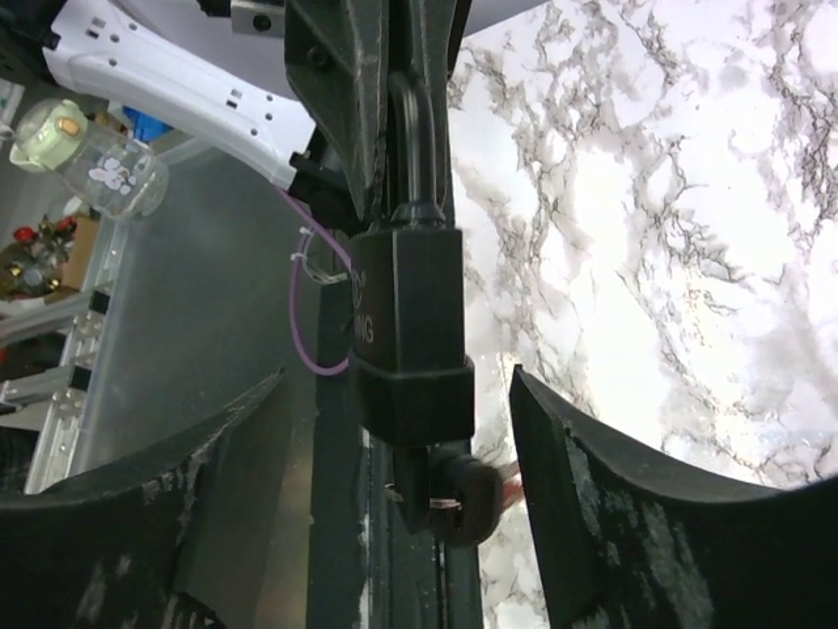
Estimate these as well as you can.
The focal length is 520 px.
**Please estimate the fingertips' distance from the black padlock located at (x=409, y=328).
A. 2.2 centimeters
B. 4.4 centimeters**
B. 4.4 centimeters

